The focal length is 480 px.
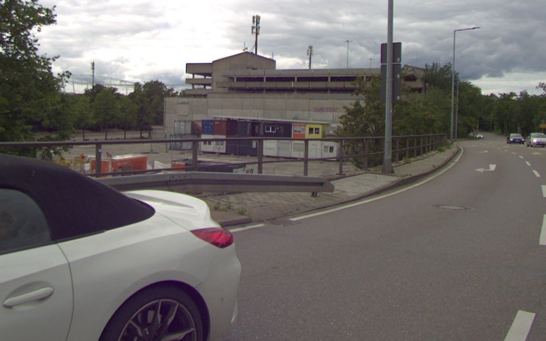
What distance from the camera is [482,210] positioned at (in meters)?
9.65

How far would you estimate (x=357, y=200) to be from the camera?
1049 cm

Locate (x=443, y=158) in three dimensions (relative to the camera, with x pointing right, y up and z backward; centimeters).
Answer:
(773, 63, -2389)

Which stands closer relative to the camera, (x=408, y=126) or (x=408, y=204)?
(x=408, y=204)

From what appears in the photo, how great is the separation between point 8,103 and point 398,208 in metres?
13.4

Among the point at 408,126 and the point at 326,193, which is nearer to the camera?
the point at 326,193

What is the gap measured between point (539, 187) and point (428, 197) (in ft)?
14.1

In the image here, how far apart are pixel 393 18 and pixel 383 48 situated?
0.90 meters

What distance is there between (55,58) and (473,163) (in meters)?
18.3

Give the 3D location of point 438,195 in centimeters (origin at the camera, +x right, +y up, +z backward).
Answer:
(370, -50, -1180)

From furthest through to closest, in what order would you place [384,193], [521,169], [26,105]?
[521,169]
[26,105]
[384,193]

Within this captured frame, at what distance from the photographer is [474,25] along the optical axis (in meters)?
49.5

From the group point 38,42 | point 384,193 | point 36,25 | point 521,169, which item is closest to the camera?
point 384,193

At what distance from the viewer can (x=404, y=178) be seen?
47.0 ft

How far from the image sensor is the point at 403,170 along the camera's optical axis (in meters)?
16.1

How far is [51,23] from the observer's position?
55.4ft

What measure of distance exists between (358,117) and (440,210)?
23.9 m

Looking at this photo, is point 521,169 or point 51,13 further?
point 521,169

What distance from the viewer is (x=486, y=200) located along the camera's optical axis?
36.5 ft

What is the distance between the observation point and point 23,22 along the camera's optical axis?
51.7 feet

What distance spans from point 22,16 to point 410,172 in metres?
14.4

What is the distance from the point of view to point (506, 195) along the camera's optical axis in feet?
39.9

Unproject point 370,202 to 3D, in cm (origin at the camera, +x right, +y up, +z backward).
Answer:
(190, -58, -1016)
